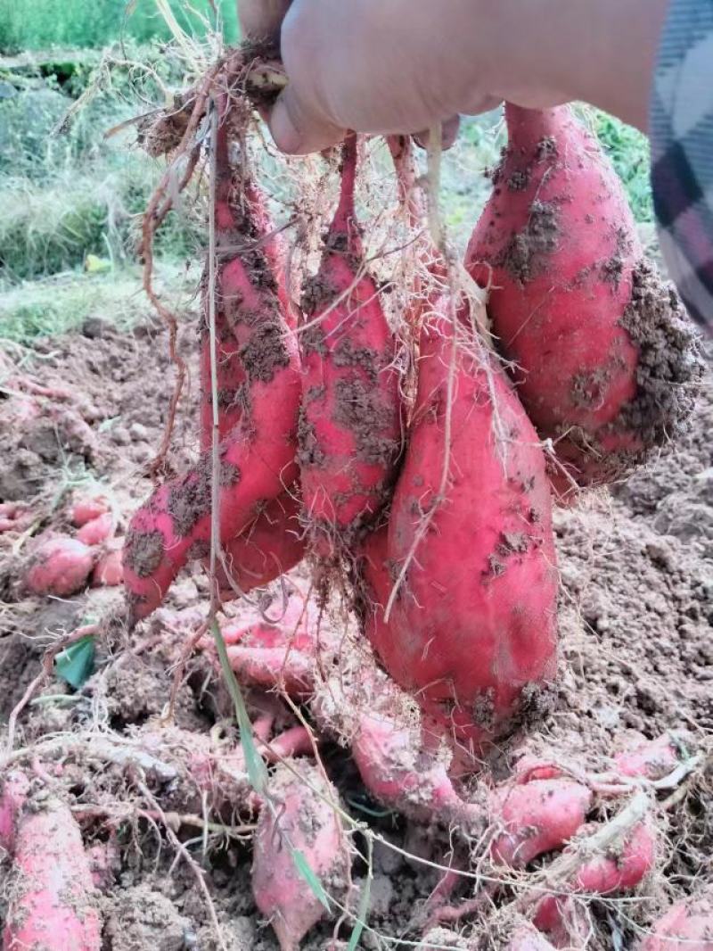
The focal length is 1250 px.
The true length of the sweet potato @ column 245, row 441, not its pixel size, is 182 mm.
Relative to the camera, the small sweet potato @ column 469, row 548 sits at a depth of 477 mm.
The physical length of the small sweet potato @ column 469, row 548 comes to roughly 174 mm.
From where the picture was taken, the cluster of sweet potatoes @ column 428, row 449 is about 481 mm away.
